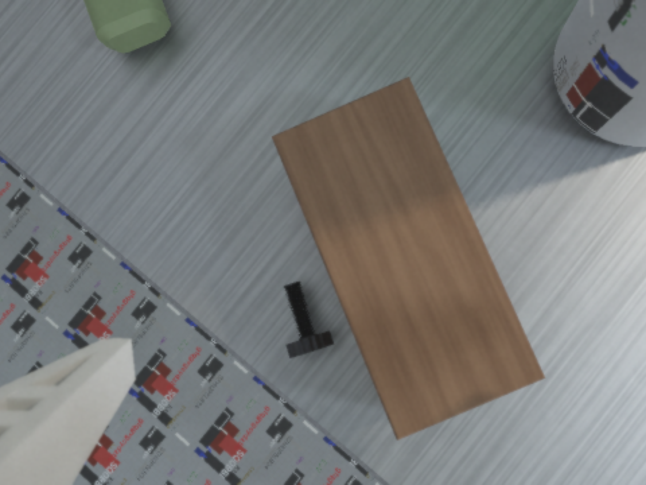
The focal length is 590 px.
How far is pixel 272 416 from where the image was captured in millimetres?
1104

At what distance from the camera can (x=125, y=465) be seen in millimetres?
1135

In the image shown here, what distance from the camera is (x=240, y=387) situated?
1.119 meters

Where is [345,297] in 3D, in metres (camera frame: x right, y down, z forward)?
(0.006, 0.014, 0.151)

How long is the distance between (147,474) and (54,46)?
3.505 feet

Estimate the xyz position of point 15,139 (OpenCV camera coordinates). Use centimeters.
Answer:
(-10.7, -3.6, 21.3)

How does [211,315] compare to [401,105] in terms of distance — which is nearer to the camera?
[401,105]

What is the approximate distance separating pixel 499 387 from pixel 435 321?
0.074ft

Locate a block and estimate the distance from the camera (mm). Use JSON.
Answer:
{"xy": [407, 259], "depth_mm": 150}

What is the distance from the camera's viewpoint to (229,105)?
7.99 inches

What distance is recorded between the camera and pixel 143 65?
20.9 cm

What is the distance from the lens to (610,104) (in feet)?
0.519

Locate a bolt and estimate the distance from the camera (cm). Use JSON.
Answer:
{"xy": [304, 325], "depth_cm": 18.2}

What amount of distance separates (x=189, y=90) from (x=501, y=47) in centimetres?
10.7

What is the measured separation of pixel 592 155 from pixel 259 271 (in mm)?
115

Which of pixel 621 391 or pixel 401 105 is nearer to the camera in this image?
pixel 401 105

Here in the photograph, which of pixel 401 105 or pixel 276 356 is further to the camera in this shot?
pixel 276 356

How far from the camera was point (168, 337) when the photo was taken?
114.9 cm

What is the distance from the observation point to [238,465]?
3.622ft
